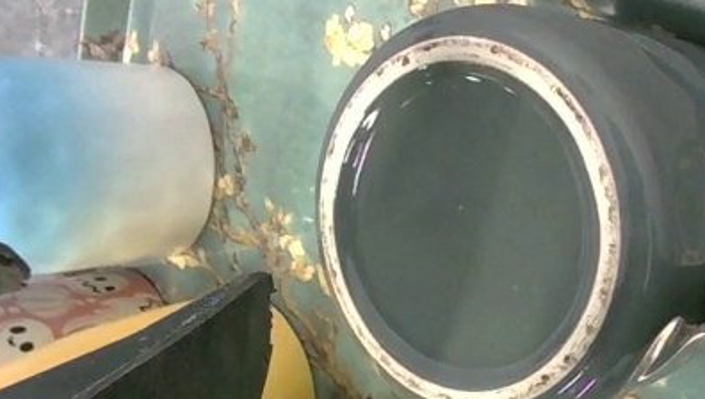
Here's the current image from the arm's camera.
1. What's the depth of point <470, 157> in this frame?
5.6 inches.
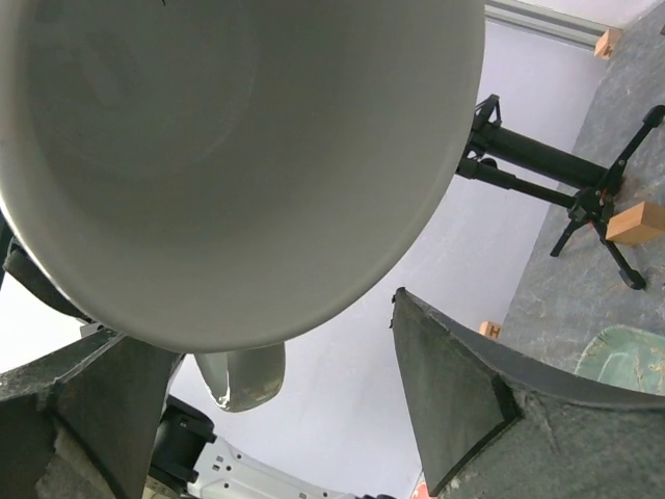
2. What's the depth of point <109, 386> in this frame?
3.5 inches.
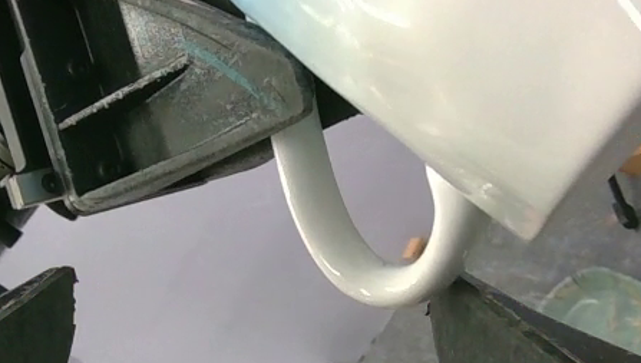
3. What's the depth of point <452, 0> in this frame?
2.8 inches.
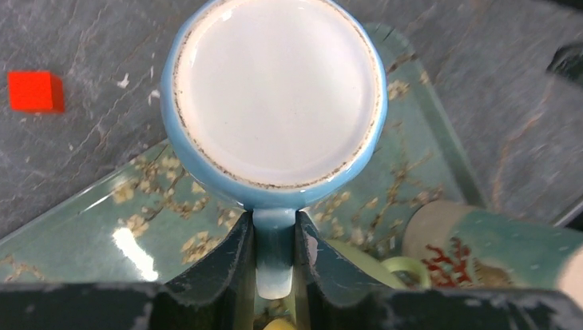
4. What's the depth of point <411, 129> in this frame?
13.4 inches.
